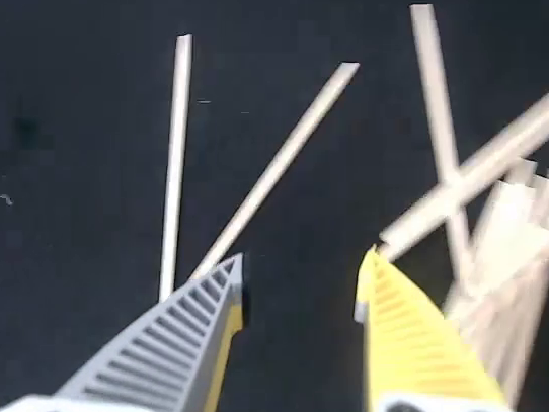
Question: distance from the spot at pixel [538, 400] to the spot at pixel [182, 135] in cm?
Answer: 25.7

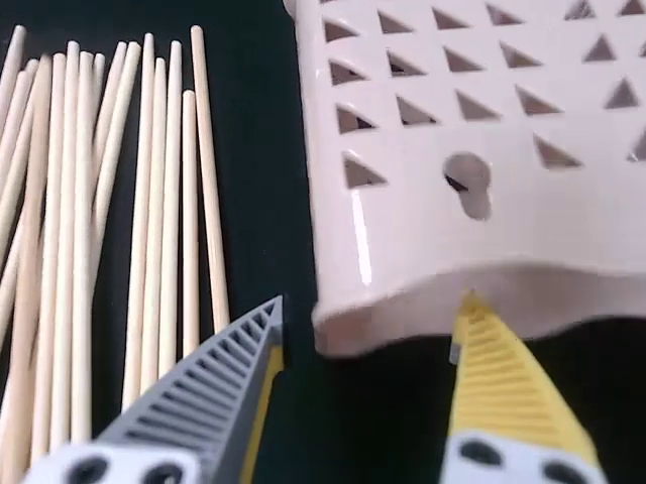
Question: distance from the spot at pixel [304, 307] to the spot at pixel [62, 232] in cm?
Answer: 10.4

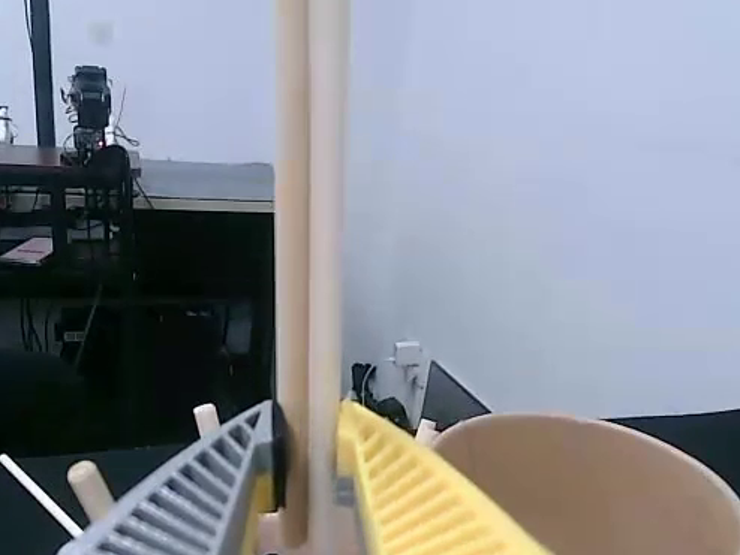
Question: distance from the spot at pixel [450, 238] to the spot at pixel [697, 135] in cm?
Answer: 59.5

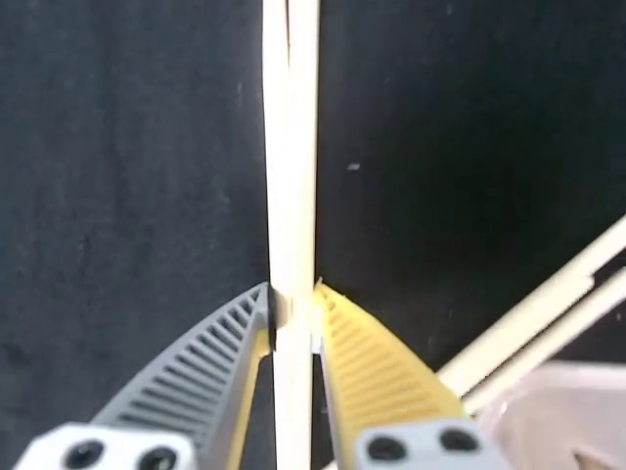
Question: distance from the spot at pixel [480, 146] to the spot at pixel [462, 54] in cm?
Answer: 2.4

